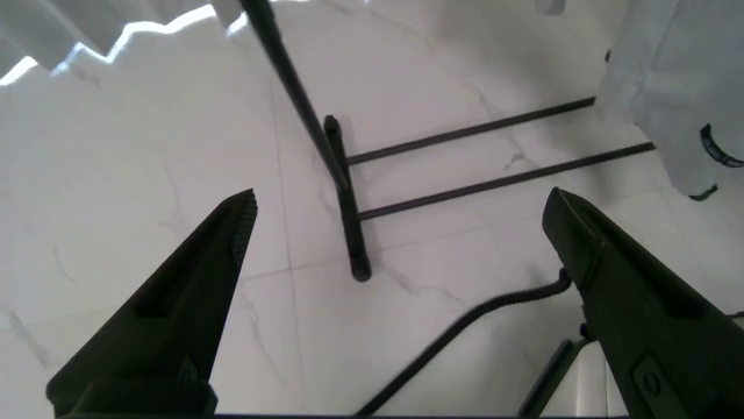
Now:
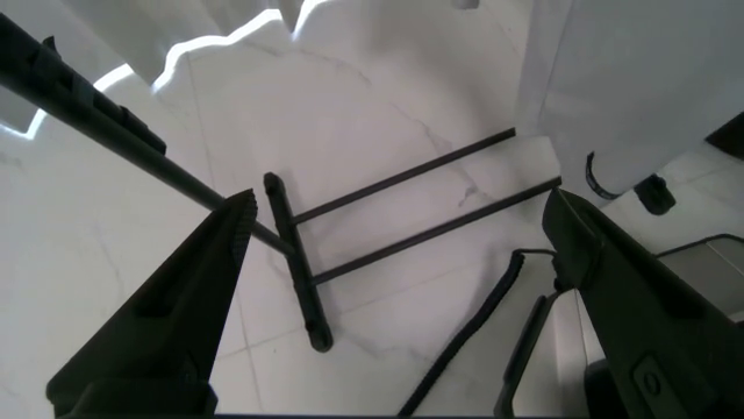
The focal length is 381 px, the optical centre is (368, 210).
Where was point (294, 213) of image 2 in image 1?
[348, 154]
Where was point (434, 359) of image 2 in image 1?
[465, 301]
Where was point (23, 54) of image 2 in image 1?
out of view
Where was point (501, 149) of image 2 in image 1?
[556, 122]
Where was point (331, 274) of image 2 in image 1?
[377, 212]
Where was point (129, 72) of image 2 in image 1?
[211, 14]
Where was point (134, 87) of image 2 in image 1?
[212, 28]
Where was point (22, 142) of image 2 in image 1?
[102, 64]
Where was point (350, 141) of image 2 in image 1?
[408, 98]
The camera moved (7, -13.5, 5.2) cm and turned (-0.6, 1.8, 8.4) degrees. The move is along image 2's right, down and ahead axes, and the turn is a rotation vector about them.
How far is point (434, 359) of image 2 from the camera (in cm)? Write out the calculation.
In image 1: (465, 301)
Lens distortion: small
Corrected for the turn = (465, 301) rotated by (0.6, -1.8, -8.4) degrees = (464, 282)
Parallax in y = 282 - 359 = -77 px
Pixels from centre = 282 - 210 = 72 px
Depth = (focal length × move down - pixels from centre × move ahead) / parallax = (381 × (-13.5) - 72 × 5.2) / (-77) = (-5143.5 - 374.4) / (-77) = -5517.9 / (-77) = 71.7 cm
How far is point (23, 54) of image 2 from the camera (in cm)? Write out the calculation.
In image 1: out of view, so can't triangulate
Estimated depth ≈ 27.2 cm
